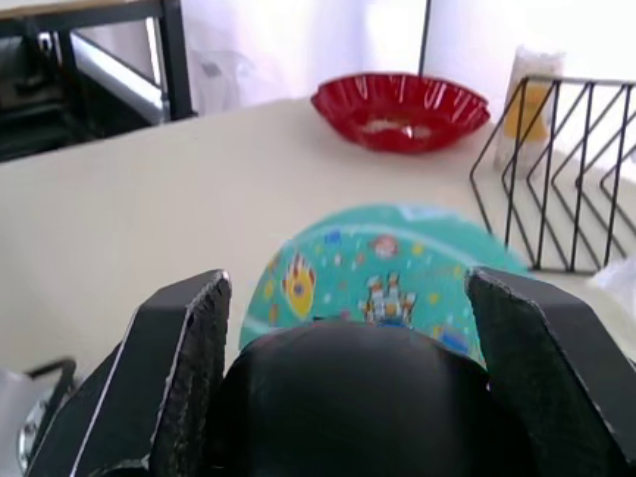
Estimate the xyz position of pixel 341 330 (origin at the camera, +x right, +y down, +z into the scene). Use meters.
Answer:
(0.003, 0.013, 0.082)

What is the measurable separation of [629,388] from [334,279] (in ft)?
0.735

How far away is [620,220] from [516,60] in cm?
21.3

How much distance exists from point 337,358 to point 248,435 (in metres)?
0.015

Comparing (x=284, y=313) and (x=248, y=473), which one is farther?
(x=284, y=313)

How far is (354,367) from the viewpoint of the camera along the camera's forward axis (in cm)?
7.6

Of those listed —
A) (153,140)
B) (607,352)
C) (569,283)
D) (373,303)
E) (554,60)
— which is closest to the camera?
(607,352)

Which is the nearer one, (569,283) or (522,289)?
(522,289)

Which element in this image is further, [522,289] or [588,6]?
[588,6]

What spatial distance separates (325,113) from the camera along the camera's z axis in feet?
2.634

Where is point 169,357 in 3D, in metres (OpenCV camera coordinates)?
(-0.018, 0.014, 0.067)

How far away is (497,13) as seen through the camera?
2.964ft

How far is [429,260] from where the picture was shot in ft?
0.915

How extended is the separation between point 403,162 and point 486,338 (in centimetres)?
67.2

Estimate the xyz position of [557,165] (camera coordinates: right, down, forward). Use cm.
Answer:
(29.5, -9.0, 72.5)

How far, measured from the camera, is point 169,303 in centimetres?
7.9

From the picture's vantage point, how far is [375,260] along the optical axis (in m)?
0.283

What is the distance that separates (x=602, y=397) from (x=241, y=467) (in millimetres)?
42

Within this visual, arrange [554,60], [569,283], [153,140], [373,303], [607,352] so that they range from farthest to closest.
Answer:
[153,140], [554,60], [569,283], [373,303], [607,352]

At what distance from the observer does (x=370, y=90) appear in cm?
90.9

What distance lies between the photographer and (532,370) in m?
0.074

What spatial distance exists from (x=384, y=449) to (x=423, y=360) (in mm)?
16

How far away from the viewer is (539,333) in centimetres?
7.3
